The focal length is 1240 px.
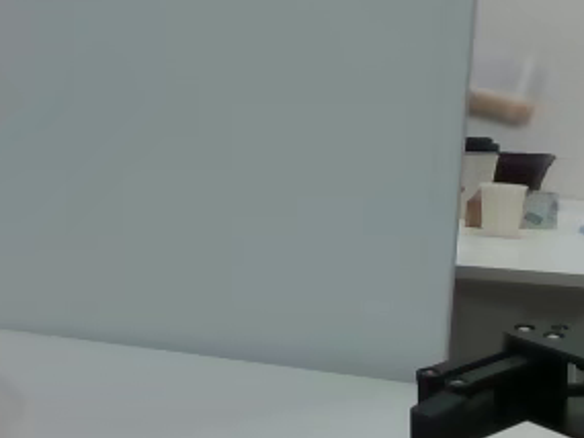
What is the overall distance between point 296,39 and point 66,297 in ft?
0.751

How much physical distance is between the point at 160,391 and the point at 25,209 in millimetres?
193

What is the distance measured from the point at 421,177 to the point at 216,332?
0.163 m

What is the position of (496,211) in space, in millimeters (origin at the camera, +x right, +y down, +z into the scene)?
(294, -11, 1858)

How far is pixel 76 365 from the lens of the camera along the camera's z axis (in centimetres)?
75.2

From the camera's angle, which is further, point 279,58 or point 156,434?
point 279,58

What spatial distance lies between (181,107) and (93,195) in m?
0.084

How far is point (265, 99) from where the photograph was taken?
782mm

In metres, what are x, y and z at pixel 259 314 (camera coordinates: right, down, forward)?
(-0.021, 0.061, 0.794)

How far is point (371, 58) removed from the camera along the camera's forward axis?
767 millimetres

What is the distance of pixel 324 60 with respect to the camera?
0.772 metres

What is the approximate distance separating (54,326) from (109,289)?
0.048 meters

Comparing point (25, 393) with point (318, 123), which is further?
point (318, 123)

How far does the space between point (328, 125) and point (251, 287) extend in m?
0.114

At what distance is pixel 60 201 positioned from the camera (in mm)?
819

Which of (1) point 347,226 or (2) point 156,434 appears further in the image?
(1) point 347,226

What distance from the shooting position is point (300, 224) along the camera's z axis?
2.570 feet

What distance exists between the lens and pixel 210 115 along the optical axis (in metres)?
0.791

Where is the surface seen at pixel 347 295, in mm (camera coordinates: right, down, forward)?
(34, 48, 781)

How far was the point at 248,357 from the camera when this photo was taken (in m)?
0.796

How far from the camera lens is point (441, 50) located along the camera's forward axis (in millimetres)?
758
